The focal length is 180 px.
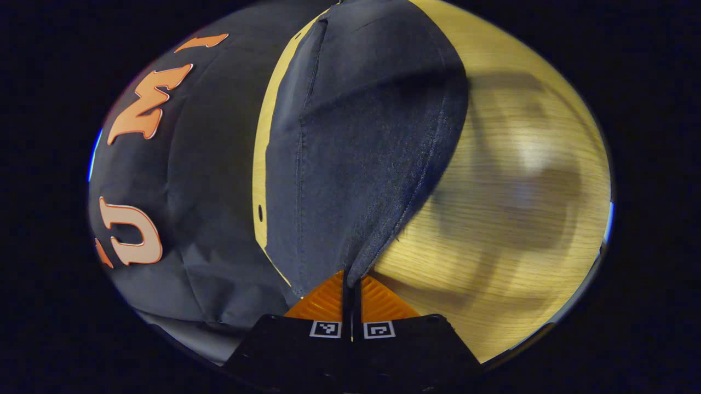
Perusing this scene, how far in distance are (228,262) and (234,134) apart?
1.896 ft

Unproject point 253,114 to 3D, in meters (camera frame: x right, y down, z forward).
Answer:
(-0.367, -0.379, 0.523)

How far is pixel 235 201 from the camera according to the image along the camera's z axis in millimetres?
571

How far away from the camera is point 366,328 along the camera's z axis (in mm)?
62

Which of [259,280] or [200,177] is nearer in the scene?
[200,177]

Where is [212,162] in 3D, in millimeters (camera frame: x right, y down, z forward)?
(-482, -152, 467)

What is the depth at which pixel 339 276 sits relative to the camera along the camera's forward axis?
0.410 ft

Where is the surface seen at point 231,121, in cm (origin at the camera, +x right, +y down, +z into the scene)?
(-42.9, -32.7, 46.9)

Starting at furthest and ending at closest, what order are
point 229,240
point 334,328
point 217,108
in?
point 229,240, point 217,108, point 334,328

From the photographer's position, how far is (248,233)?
633 mm

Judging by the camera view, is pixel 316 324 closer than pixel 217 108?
Yes

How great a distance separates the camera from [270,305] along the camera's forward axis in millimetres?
600

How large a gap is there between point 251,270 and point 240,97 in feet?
2.685

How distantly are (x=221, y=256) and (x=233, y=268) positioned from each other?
0.272 feet

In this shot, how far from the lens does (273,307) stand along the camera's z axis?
23.58 inches

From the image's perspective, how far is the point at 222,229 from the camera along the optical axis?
54.0 centimetres

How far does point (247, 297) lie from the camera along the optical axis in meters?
0.564

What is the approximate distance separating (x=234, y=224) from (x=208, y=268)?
247mm

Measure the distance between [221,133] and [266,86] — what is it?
0.285 meters

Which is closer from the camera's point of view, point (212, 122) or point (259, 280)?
point (212, 122)

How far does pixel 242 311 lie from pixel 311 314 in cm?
77.0

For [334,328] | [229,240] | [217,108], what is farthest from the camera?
[229,240]

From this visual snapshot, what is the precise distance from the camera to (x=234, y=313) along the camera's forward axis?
46.7 centimetres
